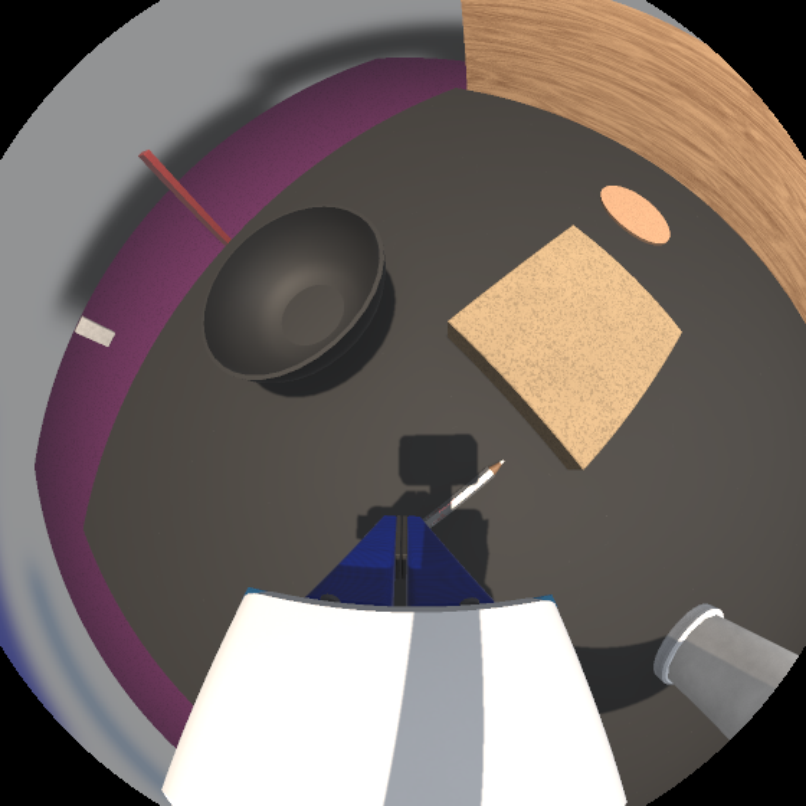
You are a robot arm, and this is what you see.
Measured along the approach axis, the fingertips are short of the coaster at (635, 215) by 18 cm.
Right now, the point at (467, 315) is 14 cm from the gripper tips.
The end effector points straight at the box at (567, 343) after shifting 11 cm right and 7 cm up.
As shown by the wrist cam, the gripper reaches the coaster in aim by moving up.
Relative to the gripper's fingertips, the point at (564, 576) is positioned 12 cm right, 9 cm down and 3 cm forward.
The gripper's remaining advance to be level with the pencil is 7 cm.
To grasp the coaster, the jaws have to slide right.
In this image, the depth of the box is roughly 18 cm.
